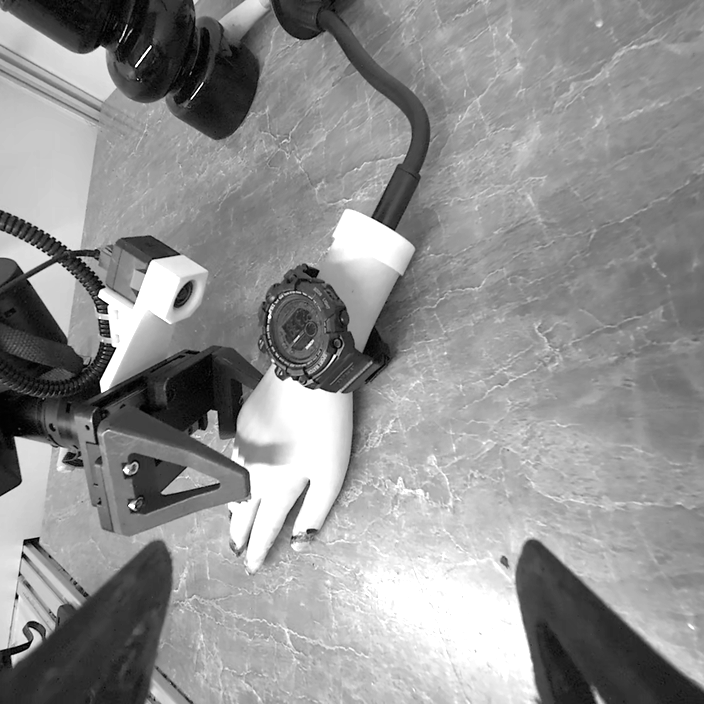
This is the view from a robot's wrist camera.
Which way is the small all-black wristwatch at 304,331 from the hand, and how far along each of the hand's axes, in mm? Left: 20 mm, up: 1 mm, forward: 124 mm.
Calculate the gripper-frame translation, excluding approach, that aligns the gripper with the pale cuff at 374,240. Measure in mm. Right: 18 mm, up: 37 mm.
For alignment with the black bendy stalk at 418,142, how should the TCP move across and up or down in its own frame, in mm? Right: 46 mm, up: 83 mm.
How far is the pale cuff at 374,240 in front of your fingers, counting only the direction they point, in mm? 160 mm.
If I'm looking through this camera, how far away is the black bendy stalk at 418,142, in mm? 240 mm.
